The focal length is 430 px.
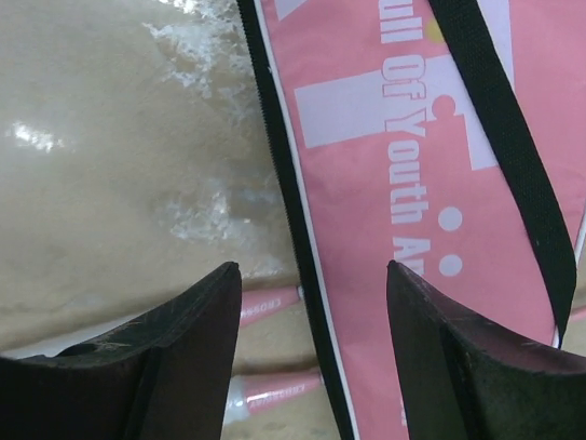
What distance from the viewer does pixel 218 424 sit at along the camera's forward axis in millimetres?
116

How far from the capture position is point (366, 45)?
18.8cm

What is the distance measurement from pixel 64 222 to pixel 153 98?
8.1 centimetres

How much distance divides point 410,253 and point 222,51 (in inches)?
5.27

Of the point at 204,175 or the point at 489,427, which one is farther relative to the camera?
the point at 204,175

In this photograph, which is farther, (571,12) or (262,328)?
(262,328)

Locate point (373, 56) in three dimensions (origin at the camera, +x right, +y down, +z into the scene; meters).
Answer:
(0.036, -0.073, 0.189)

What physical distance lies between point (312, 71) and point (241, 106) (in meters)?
0.042

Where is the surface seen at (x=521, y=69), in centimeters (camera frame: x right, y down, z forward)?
(10.5, -6.9, 18.7)

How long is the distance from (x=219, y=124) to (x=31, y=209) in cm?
10.7

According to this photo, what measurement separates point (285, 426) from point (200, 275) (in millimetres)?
115

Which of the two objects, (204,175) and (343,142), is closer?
(343,142)

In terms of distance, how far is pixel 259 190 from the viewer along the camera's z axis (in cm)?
22.6

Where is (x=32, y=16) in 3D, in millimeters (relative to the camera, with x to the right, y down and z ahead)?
(-119, -93, 200)

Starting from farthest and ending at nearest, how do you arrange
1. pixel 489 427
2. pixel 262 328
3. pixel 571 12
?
pixel 262 328 > pixel 571 12 > pixel 489 427

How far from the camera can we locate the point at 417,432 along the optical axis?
4.09 inches

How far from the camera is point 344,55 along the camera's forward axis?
189mm

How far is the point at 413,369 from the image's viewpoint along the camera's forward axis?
0.351 ft

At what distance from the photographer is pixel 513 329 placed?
0.216 meters

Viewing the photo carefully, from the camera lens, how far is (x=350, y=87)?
0.192 metres

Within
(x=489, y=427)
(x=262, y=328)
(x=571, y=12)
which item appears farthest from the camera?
(x=262, y=328)

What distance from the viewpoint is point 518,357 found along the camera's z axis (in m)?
0.065

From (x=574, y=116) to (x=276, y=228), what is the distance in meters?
0.157
